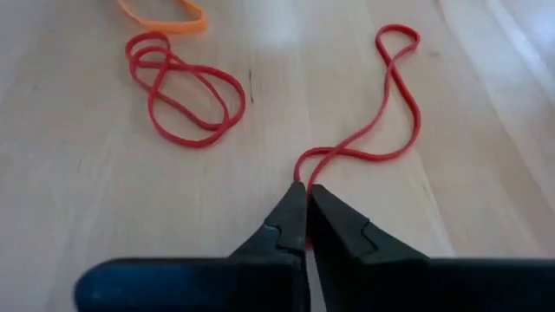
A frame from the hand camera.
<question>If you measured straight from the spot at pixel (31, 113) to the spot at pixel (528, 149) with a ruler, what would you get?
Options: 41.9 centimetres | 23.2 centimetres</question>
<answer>23.2 centimetres</answer>
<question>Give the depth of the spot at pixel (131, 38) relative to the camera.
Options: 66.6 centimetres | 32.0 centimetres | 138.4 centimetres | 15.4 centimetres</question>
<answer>15.4 centimetres</answer>
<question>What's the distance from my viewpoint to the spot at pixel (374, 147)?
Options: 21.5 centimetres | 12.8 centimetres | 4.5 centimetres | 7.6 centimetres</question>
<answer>12.8 centimetres</answer>
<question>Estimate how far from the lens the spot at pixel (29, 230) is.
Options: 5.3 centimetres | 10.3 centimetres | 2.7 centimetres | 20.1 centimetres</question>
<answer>10.3 centimetres</answer>
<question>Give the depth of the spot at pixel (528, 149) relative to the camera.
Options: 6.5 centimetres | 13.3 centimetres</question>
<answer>13.3 centimetres</answer>
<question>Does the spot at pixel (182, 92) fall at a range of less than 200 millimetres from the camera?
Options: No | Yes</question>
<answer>Yes</answer>
